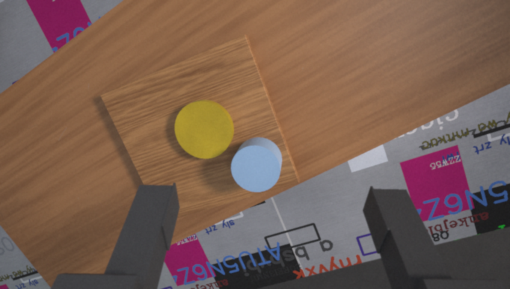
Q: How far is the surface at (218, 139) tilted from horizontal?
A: 0°.
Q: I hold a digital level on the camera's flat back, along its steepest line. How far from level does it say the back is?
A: 19°.
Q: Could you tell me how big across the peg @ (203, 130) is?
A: 2 inches.
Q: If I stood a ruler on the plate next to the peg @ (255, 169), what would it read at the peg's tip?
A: 1 inch.
